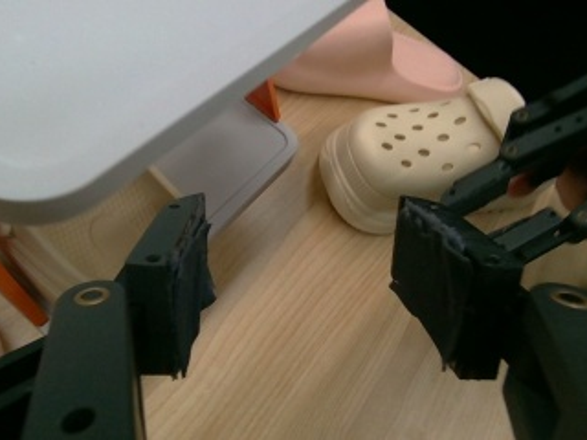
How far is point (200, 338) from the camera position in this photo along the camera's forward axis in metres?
0.250

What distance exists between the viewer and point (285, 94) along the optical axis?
389 millimetres

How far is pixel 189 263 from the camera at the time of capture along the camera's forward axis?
0.083 meters

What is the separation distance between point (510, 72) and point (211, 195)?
53.6cm

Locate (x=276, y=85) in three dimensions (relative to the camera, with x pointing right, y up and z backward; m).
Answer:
(-0.017, 0.129, -0.382)

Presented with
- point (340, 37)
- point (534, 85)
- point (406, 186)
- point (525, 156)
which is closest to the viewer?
point (525, 156)

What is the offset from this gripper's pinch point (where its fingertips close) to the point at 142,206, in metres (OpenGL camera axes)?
(-0.089, 0.010, -0.114)

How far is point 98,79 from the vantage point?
0.360ft

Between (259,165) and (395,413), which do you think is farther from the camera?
(259,165)

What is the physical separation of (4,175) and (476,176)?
7.84 inches

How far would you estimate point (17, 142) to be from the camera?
0.302ft

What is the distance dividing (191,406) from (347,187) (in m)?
0.186

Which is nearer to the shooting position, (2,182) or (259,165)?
(2,182)

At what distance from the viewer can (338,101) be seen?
0.410 m

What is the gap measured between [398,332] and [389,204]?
9.6 centimetres

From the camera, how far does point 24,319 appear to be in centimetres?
21.8

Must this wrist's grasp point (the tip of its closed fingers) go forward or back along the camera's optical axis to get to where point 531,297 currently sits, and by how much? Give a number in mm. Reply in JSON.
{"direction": "back", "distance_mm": 40}

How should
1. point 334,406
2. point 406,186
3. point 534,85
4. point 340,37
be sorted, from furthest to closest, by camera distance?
point 534,85
point 340,37
point 406,186
point 334,406

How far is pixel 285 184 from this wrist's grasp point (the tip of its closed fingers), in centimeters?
22.5

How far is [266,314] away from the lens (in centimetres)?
27.4

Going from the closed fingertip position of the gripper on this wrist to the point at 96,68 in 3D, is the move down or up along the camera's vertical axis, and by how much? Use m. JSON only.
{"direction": "up", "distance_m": 0.046}

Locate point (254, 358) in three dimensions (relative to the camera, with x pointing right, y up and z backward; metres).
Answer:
(-0.026, -0.089, -0.256)

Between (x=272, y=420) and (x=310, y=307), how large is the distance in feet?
0.262

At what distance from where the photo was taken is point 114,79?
11.2 cm

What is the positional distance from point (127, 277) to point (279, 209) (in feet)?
0.814

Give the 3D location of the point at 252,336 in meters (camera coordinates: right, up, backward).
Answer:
(-0.028, -0.077, -0.262)

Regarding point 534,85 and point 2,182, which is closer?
point 2,182
